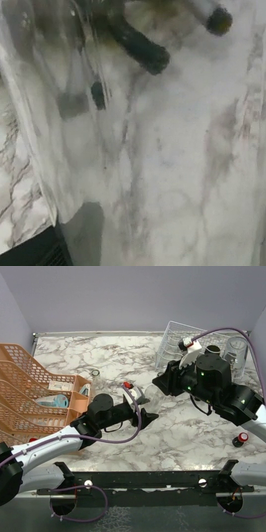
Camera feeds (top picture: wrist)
<question>Is the spot at pixel (45, 245) or the spot at pixel (23, 202) the nearer one?</question>
<answer>It looks like the spot at pixel (45, 245) is nearer.</answer>
<question>At what distance from the camera does the spot at pixel (12, 183) appear in inches?</question>
<answer>It's 15.5 in away.</answer>
<question>Depth reading at the spot at pixel (17, 183) in inches?</question>
<answer>Estimated at 15.5 in.</answer>
<question>What's the z-distance of the spot at pixel (36, 250) from the camera in inches?</question>
<answer>About 4.0 in from the camera.</answer>
